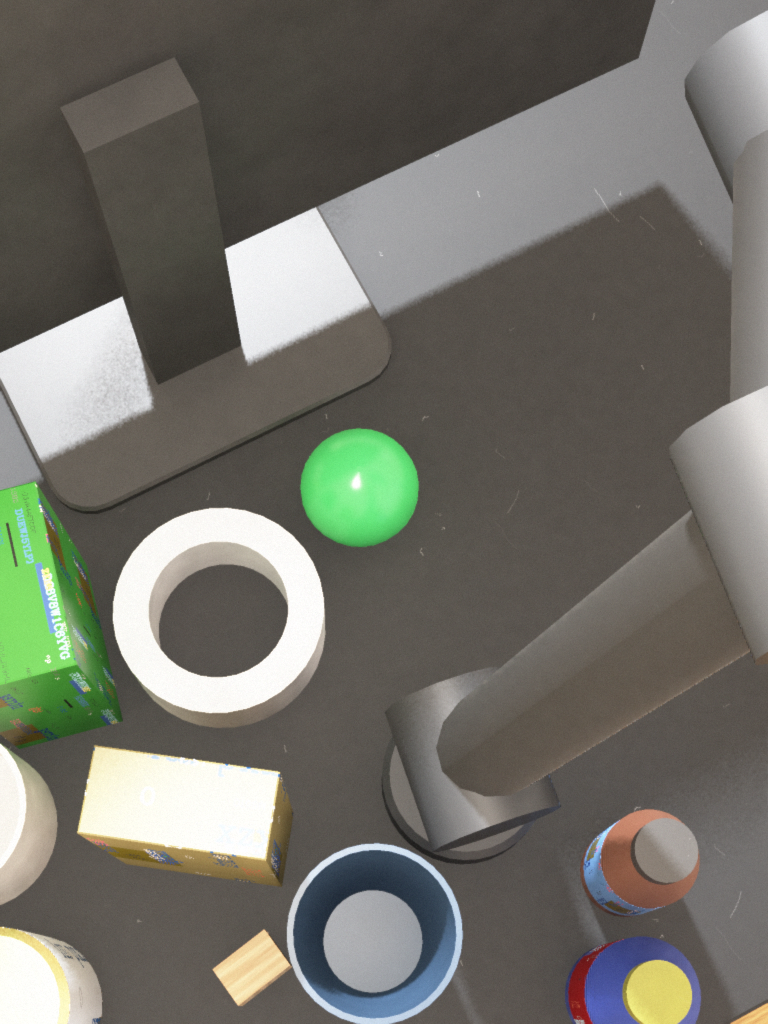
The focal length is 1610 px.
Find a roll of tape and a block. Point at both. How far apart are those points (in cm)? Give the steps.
Roll of tape: at (191, 555), depth ≈ 89.8 cm
Block: at (252, 968), depth ≈ 83.3 cm
Gap in the image plane ≈ 21.5 cm
Depth gap = 89.8 - 83.3 = 6.5 cm
Straight-line distance = √(gap in the image plane² + depth gap²) = √(21.5² + 6.5²) = 22.5 cm
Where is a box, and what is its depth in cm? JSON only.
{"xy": [188, 815], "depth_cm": 72.8}
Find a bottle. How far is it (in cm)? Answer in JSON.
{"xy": [633, 985], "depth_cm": 74.0}
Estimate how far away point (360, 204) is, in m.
1.001
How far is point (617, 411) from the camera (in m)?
0.963
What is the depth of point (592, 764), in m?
0.901
